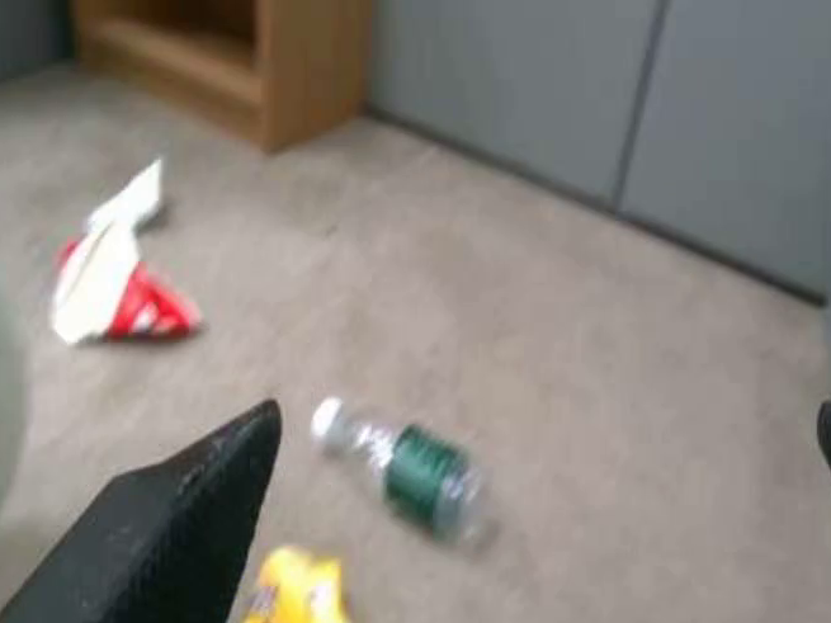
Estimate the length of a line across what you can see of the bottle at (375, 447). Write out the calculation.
Actual size ≈ 18.2 cm
Opposite edges: (315, 409), (488, 519)
Apparent size = √((488 − 315)² + (519 − 409)²) = 205 px
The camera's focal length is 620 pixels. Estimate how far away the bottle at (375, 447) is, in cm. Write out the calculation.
Depth = focal length × actual size ÷ apparent size = 620 × 18.2 ÷ 205 = 55.0 cm
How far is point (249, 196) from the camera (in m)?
0.905
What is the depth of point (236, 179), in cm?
92.8
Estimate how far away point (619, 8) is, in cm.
105.7
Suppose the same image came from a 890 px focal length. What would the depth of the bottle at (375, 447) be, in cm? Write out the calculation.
Depth = focal length × actual size ÷ apparent size = 890 × 18.2 ÷ 205 = 79.0 cm
